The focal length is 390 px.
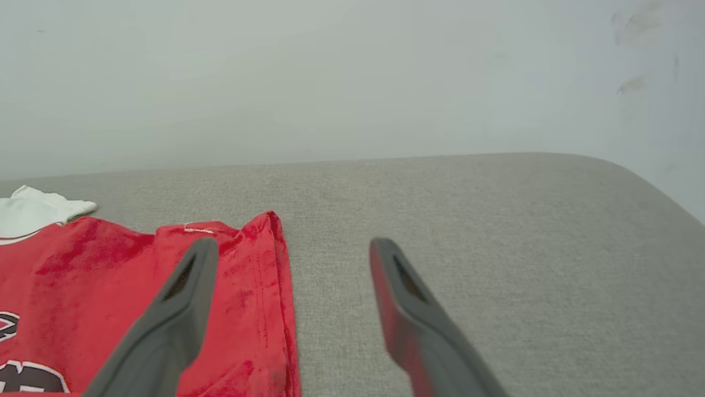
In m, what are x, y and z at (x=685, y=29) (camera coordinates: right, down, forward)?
(0.445, -0.226, 0.596)

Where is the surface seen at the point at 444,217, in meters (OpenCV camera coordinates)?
(0.080, 0.017, 0.366)

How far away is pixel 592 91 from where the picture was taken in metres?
0.630

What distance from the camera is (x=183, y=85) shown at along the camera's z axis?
0.576 metres

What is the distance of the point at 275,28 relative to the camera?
21.63 inches

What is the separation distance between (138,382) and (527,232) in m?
0.345

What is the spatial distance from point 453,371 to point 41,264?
1.038 feet

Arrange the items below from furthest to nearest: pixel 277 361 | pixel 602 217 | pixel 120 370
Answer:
pixel 602 217 → pixel 277 361 → pixel 120 370

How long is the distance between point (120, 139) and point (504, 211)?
1.909ft

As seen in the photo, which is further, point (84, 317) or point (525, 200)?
point (525, 200)

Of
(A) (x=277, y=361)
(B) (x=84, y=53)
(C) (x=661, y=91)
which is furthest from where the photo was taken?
(C) (x=661, y=91)

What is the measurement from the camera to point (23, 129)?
0.591 metres

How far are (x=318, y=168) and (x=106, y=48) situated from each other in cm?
37.7

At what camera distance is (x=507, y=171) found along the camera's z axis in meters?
0.453

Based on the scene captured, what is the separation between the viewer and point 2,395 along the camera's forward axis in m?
0.192

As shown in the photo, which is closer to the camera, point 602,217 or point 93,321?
point 93,321

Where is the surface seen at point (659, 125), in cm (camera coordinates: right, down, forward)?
(46.1, -10.8, 66.5)

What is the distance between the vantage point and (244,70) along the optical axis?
0.574m

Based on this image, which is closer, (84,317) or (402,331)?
(402,331)

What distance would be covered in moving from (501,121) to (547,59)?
9.9 centimetres

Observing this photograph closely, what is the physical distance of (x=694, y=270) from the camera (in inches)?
12.90

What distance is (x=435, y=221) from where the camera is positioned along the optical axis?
0.361 meters

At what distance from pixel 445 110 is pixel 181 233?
453 millimetres
